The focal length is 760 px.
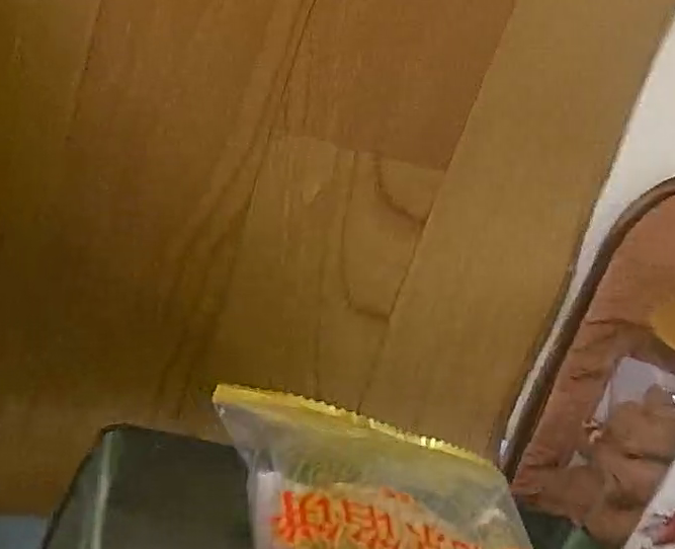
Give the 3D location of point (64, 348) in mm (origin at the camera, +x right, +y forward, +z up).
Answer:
(-137, 362, -33)

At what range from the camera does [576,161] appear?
0.379 m

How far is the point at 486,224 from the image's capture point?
1.262 feet

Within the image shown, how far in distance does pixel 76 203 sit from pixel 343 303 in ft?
0.470

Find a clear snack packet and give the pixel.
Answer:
(386, 540)

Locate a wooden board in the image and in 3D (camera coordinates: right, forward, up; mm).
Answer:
[261, 31], at (-34, 322, 108)

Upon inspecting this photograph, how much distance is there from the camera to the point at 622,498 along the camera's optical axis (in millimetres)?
345

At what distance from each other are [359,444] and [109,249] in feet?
0.709

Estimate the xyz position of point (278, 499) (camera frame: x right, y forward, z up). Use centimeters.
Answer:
(-1.3, 15.5, -4.7)

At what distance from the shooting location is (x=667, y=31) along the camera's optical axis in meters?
0.359

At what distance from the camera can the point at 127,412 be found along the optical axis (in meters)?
0.383

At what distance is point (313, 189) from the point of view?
1.180 feet

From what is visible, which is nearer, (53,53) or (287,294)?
(53,53)

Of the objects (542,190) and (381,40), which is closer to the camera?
(381,40)

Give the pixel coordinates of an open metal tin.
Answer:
(130, 521)

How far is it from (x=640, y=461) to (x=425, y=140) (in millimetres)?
189

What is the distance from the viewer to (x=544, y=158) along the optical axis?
1.230 feet

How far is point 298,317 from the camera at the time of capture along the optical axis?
386 mm

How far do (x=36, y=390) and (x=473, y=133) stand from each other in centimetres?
25.3
